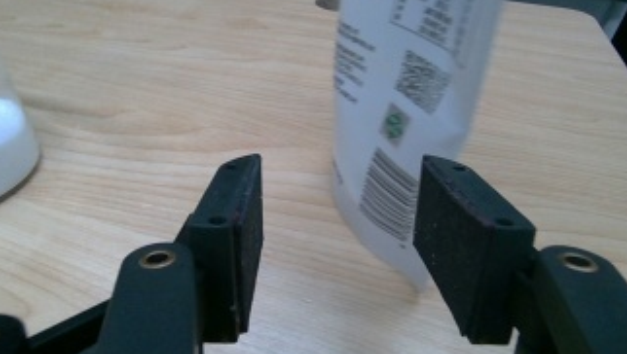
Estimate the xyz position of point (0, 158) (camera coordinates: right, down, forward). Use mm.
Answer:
(-141, -8, 186)

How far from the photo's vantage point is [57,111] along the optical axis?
25.2 centimetres

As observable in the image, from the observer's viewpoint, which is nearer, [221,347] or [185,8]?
[221,347]

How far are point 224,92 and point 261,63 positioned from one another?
0.05 metres

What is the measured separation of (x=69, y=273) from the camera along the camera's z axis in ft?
0.54

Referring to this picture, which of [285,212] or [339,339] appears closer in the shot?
[339,339]

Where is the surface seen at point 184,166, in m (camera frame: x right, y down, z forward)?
(-0.068, -0.006, 0.219)

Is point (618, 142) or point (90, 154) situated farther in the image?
point (618, 142)

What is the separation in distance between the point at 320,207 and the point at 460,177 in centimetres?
11.3

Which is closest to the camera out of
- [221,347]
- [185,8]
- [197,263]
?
[197,263]

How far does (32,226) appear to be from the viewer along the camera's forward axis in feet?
0.60

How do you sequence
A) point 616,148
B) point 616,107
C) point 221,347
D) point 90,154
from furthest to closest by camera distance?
1. point 616,107
2. point 616,148
3. point 90,154
4. point 221,347

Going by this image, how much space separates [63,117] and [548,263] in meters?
0.26

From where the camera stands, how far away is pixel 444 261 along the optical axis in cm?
9.0

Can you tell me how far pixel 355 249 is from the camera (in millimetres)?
183

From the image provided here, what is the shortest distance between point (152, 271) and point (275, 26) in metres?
0.34

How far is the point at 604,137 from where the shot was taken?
0.26 meters

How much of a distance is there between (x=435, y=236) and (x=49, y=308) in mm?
142

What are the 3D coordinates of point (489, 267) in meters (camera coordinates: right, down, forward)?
(0.031, 0.016, 0.075)

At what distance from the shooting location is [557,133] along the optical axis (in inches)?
10.29

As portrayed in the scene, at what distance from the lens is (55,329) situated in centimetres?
6.4

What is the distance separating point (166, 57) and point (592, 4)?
4.984 ft

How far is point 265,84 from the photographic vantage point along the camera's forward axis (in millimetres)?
289
